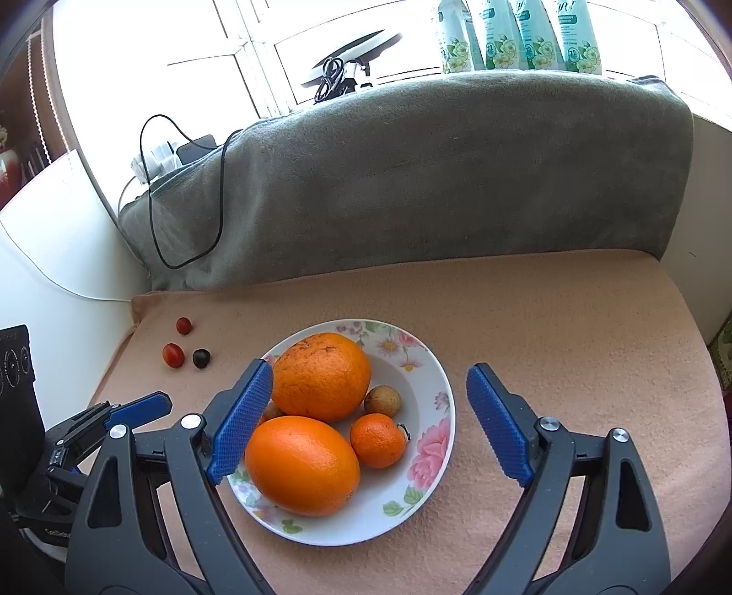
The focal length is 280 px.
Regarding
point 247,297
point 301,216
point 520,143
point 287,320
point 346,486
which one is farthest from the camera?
point 247,297

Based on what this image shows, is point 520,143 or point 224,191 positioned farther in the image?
point 224,191

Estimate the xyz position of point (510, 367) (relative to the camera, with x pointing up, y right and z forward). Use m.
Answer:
(-0.060, 0.110, 0.191)

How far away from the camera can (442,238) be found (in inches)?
10.53

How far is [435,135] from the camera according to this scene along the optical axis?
7.68 inches

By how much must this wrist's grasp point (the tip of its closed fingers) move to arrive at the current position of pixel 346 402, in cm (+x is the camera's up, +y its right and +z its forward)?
(-3.7, -1.5, 4.4)

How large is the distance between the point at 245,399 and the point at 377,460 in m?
0.102

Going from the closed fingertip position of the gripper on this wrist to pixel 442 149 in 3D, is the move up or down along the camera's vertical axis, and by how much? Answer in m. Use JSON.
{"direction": "up", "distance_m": 0.148}

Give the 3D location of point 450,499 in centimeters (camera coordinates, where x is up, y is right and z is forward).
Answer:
(-13.2, 5.3, 13.6)

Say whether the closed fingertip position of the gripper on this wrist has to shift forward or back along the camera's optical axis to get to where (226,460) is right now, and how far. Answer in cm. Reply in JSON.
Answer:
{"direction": "back", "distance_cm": 6.3}

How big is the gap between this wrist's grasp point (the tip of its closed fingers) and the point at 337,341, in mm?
67

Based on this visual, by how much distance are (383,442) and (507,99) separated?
255mm

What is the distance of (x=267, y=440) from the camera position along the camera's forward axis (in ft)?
0.459

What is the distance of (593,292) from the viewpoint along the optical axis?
20.1 centimetres

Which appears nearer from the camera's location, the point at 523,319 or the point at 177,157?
the point at 523,319

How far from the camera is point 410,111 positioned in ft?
0.611

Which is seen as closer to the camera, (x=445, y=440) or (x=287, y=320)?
(x=445, y=440)

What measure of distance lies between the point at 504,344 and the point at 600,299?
0.110 metres

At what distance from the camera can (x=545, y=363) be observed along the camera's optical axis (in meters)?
0.181

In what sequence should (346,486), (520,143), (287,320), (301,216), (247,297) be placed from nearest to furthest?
(346,486) → (520,143) → (301,216) → (287,320) → (247,297)

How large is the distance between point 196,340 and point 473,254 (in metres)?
0.372

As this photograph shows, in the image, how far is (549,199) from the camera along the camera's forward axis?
0.207 m

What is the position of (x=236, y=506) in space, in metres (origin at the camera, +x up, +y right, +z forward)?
(-0.176, -0.106, 0.159)

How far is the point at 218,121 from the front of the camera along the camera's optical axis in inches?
28.79

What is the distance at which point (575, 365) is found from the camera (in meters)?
0.168

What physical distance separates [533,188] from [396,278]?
0.537 ft

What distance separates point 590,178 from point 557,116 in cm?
6.6
